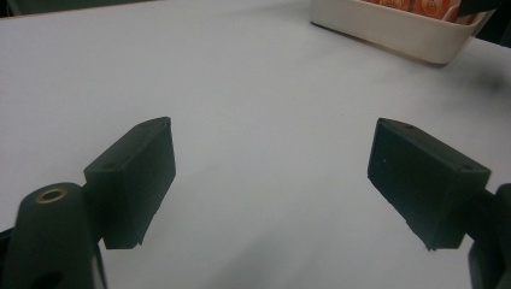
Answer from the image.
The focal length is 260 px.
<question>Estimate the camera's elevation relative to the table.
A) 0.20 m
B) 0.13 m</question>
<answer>B)</answer>
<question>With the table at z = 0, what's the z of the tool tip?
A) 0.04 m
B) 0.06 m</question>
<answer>B)</answer>
